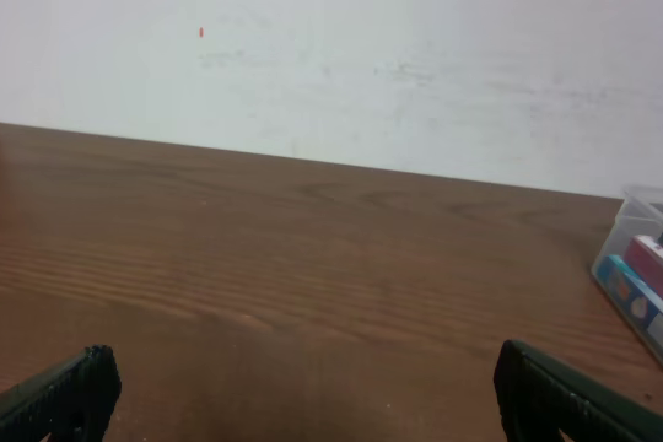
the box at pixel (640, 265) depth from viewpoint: 37.2 cm
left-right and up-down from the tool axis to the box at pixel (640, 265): right: 32.3 cm, down: 12.8 cm
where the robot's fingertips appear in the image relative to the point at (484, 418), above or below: above
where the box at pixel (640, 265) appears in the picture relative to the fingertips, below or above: above
